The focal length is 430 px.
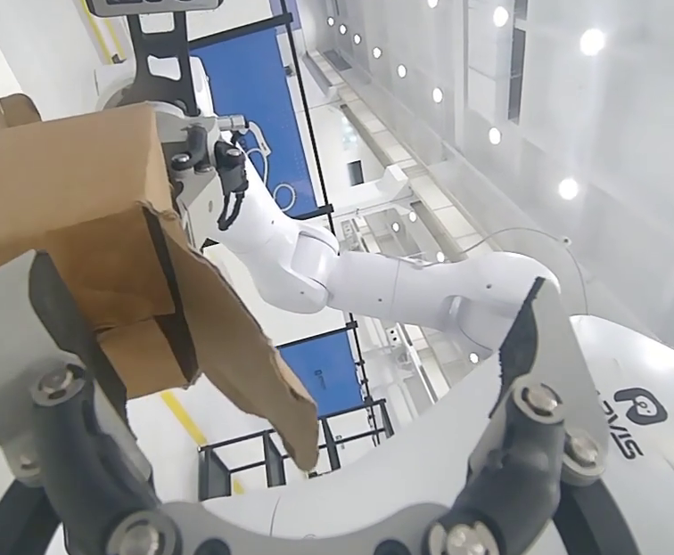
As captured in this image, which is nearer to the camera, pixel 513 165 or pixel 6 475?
pixel 6 475

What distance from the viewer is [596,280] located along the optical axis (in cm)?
473.2

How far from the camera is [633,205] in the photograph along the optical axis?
4.08 meters

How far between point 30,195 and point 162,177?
1.50 inches

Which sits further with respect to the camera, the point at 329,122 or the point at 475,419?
the point at 329,122

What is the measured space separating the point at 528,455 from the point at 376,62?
7.76 metres

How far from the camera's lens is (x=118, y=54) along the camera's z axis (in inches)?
102.86

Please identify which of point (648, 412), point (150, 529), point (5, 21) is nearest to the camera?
point (150, 529)

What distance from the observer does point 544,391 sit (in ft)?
0.27

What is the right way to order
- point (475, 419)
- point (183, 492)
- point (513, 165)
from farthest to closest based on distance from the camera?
point (513, 165), point (183, 492), point (475, 419)

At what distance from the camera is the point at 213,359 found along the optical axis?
0.432 ft

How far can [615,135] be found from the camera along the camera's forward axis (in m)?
3.98

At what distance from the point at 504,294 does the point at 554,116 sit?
4.77m

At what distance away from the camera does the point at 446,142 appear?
6390 millimetres

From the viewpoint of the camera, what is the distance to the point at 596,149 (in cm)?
419.2

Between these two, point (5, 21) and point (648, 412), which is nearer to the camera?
point (648, 412)

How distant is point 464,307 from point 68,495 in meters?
0.56

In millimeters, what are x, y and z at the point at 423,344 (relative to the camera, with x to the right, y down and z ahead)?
(1133, 883, 5771)

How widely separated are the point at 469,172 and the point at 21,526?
20.899 ft

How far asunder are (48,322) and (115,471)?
3.5 centimetres

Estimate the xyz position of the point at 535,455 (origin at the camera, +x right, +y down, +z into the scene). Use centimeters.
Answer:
(3.2, 2.9, 7.1)

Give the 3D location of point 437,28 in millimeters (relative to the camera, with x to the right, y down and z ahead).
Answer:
(1353, -3348, 5612)

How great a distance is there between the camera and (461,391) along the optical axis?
0.44 meters
